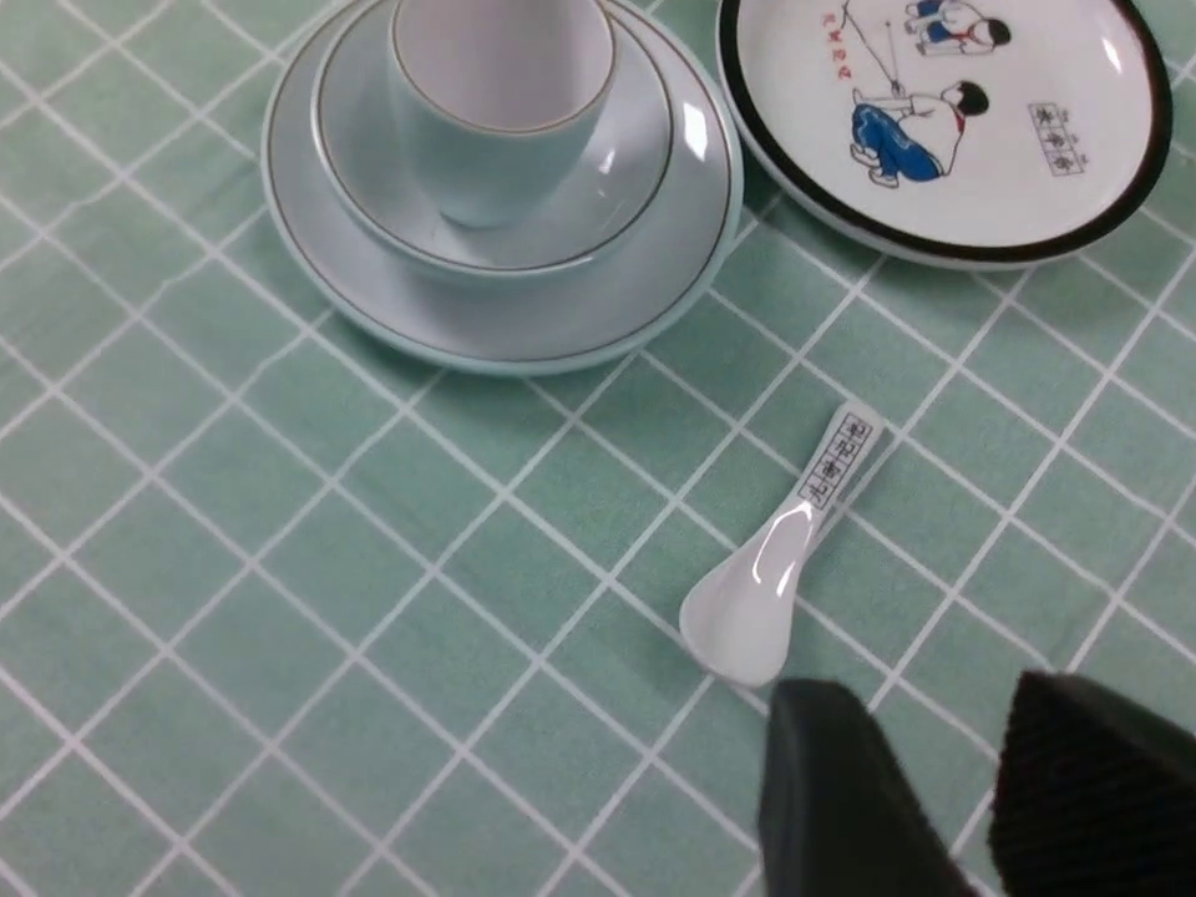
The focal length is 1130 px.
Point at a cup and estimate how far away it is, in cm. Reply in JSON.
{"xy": [502, 64], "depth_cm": 35.7}
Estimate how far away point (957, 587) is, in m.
0.408
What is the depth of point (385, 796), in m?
0.363
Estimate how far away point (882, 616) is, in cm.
40.1
